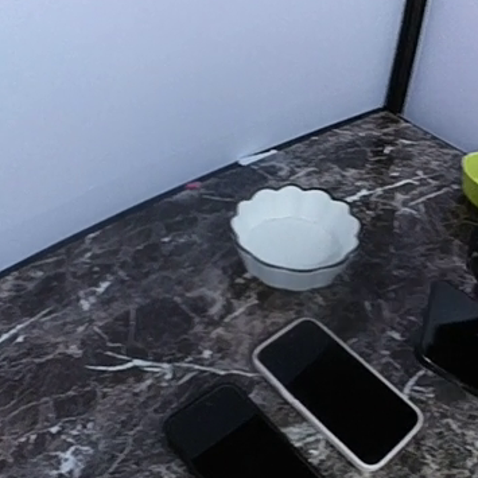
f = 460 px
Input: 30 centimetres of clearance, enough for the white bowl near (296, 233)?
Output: Yep.
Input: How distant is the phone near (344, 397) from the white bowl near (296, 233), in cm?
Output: 20.9 centimetres.
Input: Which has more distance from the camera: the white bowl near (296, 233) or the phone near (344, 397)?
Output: The white bowl.
